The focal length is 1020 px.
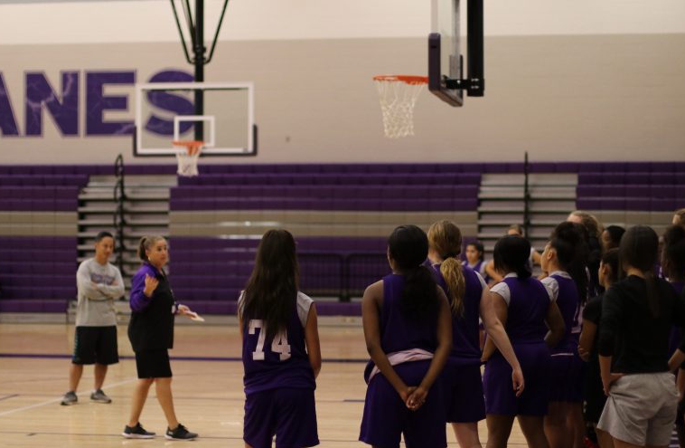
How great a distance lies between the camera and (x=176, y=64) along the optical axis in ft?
66.5

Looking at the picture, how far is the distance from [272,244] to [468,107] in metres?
14.8

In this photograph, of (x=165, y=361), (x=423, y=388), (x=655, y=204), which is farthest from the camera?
(x=655, y=204)

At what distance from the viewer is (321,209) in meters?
19.1

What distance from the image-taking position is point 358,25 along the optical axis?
19783mm

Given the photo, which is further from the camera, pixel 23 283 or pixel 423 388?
pixel 23 283

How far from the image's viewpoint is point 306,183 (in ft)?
63.8

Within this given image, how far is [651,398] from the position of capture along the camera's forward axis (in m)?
4.63

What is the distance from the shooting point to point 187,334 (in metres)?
17.1

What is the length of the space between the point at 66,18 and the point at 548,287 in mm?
16844

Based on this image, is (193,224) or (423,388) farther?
(193,224)

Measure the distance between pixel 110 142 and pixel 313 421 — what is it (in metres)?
16.3

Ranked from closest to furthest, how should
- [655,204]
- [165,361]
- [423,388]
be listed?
[423,388]
[165,361]
[655,204]

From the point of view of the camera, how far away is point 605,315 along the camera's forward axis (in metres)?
4.66

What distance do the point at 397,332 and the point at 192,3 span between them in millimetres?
16397

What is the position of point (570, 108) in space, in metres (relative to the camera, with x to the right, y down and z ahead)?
(4.27, -2.16, 19.09)

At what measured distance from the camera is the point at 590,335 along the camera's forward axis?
223 inches

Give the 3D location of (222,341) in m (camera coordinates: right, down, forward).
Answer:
(-1.85, 1.81, 15.86)

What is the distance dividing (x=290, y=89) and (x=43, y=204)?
529cm

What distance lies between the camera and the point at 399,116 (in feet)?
62.1

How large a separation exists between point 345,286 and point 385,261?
34.3 inches

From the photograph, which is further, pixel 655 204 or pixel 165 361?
pixel 655 204

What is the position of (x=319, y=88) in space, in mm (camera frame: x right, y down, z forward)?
(-446, -2623, 19778)
